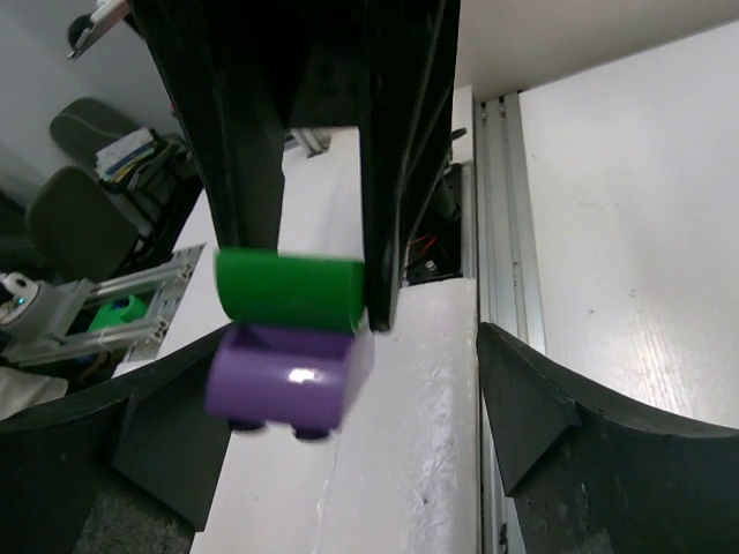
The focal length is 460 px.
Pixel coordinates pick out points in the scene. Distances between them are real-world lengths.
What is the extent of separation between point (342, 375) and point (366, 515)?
0.37 meters

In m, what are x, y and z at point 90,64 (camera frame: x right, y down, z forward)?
(-1.494, -1.084, 2.314)

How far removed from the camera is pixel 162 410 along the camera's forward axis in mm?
91

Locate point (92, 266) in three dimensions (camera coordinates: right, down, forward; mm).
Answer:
(-1137, -31, 1780)

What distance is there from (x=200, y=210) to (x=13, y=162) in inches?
79.58

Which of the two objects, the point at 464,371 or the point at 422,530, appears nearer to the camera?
the point at 422,530

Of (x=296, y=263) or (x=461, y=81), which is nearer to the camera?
(x=296, y=263)

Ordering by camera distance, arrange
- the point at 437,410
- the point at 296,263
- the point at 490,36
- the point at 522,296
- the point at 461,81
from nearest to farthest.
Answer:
the point at 296,263
the point at 437,410
the point at 522,296
the point at 490,36
the point at 461,81

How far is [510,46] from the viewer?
68.2cm

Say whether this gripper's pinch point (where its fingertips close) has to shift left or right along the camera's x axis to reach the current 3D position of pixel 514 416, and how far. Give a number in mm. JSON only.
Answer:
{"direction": "right", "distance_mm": 38}

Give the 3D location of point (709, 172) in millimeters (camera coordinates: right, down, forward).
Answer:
(342, -105, 465)

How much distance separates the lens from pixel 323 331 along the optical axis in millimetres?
110

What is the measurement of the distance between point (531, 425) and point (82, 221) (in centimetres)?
204.3

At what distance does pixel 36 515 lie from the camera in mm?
62

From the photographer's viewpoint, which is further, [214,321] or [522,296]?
[214,321]

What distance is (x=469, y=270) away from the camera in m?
0.53

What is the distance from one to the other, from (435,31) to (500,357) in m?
0.08

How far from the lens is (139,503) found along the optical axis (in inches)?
3.27

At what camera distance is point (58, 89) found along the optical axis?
7.632ft

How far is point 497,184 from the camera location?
60.3 centimetres

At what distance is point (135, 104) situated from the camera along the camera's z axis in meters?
2.47

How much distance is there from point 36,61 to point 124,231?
1.07 metres

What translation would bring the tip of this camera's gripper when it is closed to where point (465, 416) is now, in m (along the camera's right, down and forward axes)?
(0.087, 0.114, 0.275)

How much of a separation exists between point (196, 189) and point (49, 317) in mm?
2030

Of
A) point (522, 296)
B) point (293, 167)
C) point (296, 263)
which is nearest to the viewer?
point (296, 263)

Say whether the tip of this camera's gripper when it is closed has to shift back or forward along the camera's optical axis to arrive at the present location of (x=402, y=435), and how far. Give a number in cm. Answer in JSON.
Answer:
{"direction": "forward", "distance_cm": 29.4}

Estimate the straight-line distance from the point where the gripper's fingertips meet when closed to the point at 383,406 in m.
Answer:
0.34
